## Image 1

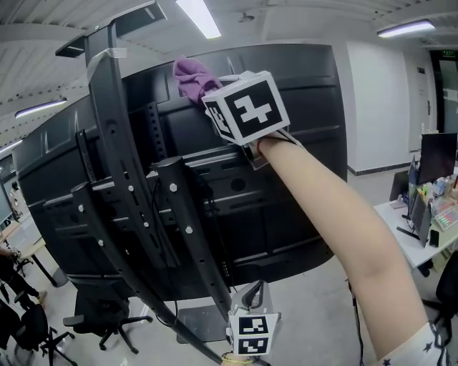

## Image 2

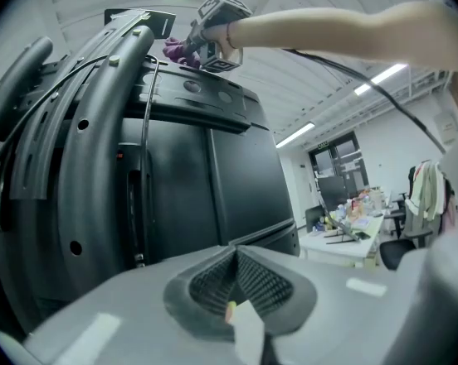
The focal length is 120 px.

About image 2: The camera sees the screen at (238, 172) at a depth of 30.0 centimetres.
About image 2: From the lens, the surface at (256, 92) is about 178.1 centimetres away.
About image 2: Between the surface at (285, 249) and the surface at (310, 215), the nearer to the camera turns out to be the surface at (285, 249).
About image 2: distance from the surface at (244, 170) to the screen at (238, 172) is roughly 1.9 centimetres
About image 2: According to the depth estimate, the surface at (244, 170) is 31.1 centimetres from the camera.
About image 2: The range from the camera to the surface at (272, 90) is 173.3 centimetres.
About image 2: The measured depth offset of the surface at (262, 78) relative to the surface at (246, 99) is 108.0 centimetres.
